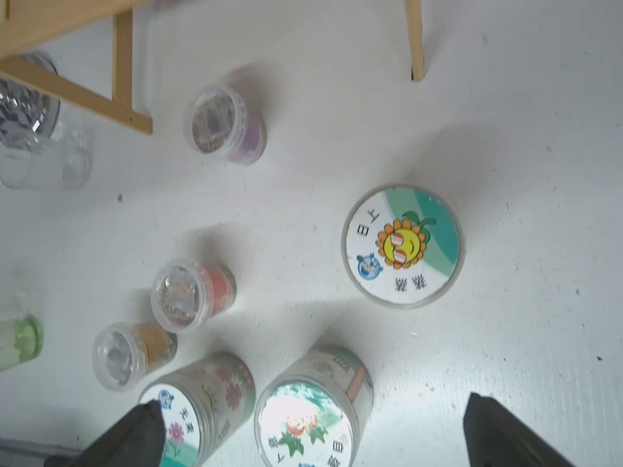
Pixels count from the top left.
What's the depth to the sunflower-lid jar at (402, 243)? 0.222 m
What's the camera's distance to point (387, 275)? 0.224 m
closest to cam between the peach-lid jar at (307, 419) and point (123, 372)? the peach-lid jar at (307, 419)
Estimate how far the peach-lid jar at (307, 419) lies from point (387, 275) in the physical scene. 0.116 m
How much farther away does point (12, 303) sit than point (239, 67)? 0.109 m
